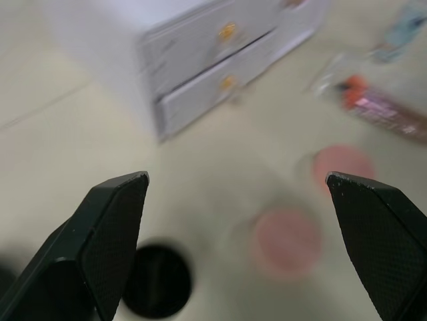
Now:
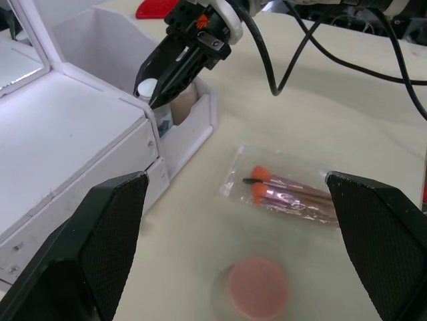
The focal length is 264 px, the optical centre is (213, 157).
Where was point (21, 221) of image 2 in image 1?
[175, 23]
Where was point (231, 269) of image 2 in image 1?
[317, 153]
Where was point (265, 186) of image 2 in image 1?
[359, 94]
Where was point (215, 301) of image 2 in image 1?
[299, 173]
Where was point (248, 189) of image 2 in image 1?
[338, 95]
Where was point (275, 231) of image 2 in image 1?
[364, 133]
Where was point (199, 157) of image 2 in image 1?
[293, 56]
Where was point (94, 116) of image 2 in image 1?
out of view
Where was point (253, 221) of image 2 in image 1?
[343, 120]
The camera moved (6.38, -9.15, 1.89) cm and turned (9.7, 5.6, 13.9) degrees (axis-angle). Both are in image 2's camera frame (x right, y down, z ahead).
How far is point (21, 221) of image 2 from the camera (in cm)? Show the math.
In image 1: (175, 23)
Lens distortion: small
Corrected for the turn = (175, 23) rotated by (-9.7, -5.6, -13.9) degrees = (127, 88)
Shift in y = 88 - 221 = -133 px
Pixels from centre = 88 - 157 = -69 px
Depth = (focal length * move down - pixels from centre * move ahead) / shift = (264 * (-9.15) - (-69) * 1.89) / (-133) = (-2415.6 - (-130.41)) / (-133) = -2285.19 / (-133) = 17.2 cm
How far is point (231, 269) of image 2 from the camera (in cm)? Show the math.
In image 1: (317, 153)
Lens distortion: small
Corrected for the turn = (317, 153) rotated by (-9.7, -5.6, -13.9) degrees = (290, 176)
Shift in y = 176 - 269 = -93 px
Pixels from centre = 176 - 157 = 19 px
Depth = (focal length * move down - pixels from centre * move ahead) / shift = (264 * (-9.15) - 19 * 1.89) / (-93) = (-2415.6 - 35.91) / (-93) = -2451.51 / (-93) = 26.4 cm
